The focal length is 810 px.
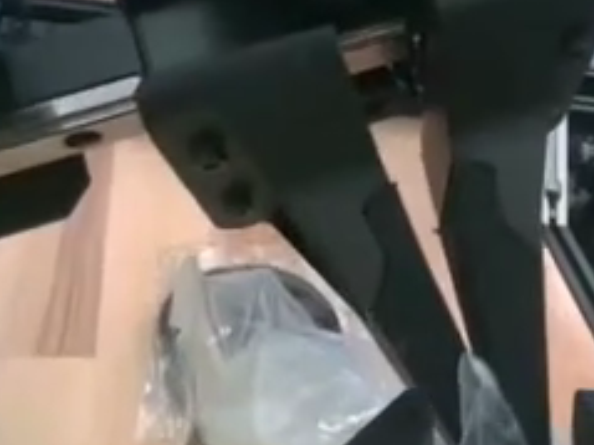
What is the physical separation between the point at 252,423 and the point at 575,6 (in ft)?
0.672

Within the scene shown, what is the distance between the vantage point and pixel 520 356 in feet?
0.388

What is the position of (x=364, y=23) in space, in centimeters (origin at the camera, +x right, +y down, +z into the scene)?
(1.2, -3.2, 13.4)

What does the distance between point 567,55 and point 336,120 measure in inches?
1.47

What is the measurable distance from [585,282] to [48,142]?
1.104ft

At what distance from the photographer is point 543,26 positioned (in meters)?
0.119

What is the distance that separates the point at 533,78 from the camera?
0.122 metres

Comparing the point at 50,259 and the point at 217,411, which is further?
the point at 50,259

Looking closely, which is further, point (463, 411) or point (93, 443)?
point (93, 443)

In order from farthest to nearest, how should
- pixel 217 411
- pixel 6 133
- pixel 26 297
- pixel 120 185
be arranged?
pixel 120 185 → pixel 26 297 → pixel 217 411 → pixel 6 133

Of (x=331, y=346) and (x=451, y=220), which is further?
(x=331, y=346)

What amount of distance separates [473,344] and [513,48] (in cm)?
4.5

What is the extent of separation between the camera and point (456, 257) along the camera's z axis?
12.3 cm

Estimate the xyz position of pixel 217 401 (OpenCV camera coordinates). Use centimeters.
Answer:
(-2.8, 6.6, 30.2)

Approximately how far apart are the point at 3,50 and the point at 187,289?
22.0 centimetres

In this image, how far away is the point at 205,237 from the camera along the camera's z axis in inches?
15.71

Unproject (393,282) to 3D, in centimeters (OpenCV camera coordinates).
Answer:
(1.5, 0.9, 12.3)

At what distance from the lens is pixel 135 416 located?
31.1cm

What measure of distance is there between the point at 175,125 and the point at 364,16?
0.036 m

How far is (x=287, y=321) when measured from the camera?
0.329m

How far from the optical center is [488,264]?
121 mm

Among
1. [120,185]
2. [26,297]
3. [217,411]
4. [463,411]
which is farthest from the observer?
[120,185]

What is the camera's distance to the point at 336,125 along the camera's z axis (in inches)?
4.81
